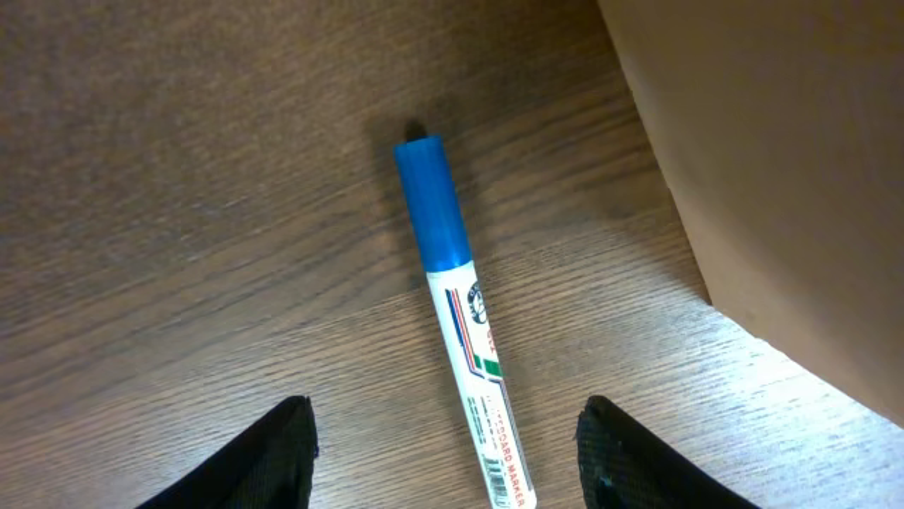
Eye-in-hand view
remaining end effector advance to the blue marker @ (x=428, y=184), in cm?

5.5

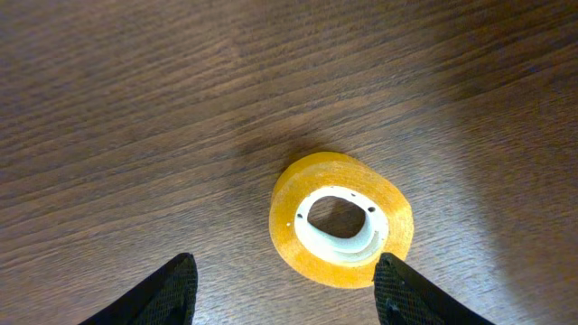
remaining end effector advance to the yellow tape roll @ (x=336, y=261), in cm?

1.9

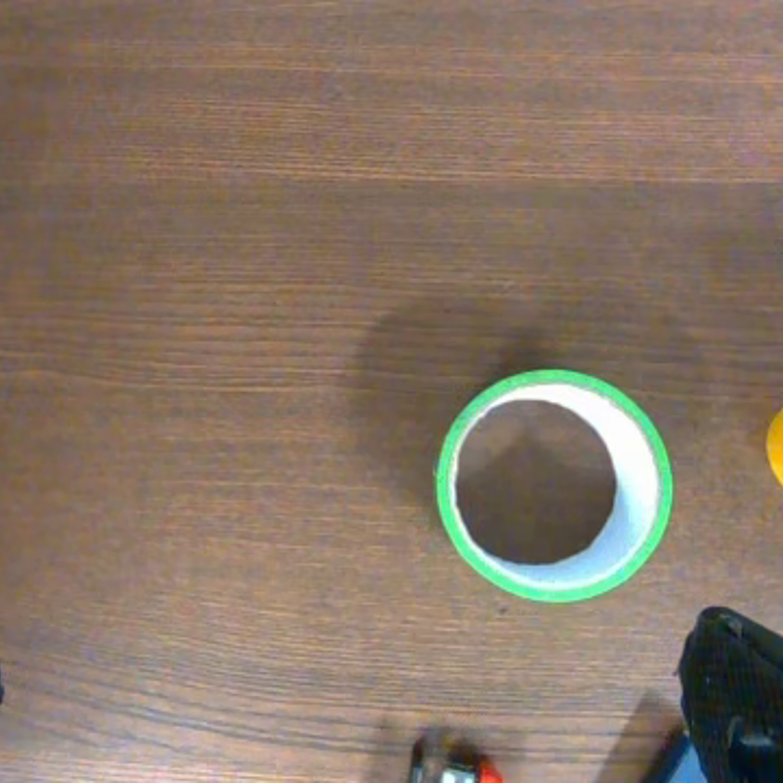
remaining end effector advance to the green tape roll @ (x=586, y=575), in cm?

14.4

